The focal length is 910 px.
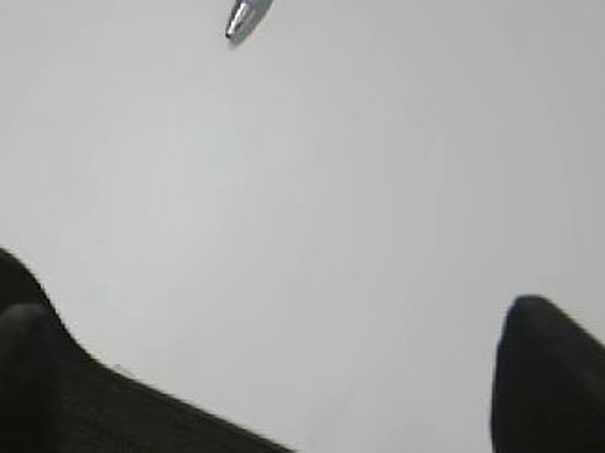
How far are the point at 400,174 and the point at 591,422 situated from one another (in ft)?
0.842

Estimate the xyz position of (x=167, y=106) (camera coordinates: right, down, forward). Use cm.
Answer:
(-5.3, -4.7, 35.3)

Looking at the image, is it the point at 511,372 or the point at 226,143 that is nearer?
the point at 511,372

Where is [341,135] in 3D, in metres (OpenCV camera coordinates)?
(0.015, -0.035, 0.351)

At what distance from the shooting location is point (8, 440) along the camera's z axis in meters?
0.100

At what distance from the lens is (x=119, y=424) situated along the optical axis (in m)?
1.022

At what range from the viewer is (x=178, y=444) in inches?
40.03

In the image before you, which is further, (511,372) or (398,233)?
(398,233)

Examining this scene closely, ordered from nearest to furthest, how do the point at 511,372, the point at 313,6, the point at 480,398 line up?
the point at 511,372 → the point at 480,398 → the point at 313,6

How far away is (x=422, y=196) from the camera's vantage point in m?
0.343

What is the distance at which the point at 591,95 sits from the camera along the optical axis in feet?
1.184

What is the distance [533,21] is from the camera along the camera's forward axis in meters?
0.372

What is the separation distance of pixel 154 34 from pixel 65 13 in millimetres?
38

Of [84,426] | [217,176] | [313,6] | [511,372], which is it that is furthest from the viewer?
[84,426]

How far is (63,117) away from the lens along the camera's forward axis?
0.350 meters

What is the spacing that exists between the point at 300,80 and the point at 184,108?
0.048m

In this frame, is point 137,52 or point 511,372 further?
point 137,52

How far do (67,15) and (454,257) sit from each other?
183mm

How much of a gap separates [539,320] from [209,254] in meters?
0.230

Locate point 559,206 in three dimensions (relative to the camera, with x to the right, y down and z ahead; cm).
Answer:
(9.7, -0.8, 34.4)

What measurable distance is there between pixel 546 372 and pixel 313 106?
261 millimetres

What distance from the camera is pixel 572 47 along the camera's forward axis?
1.209ft

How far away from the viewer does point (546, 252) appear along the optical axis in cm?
33.7
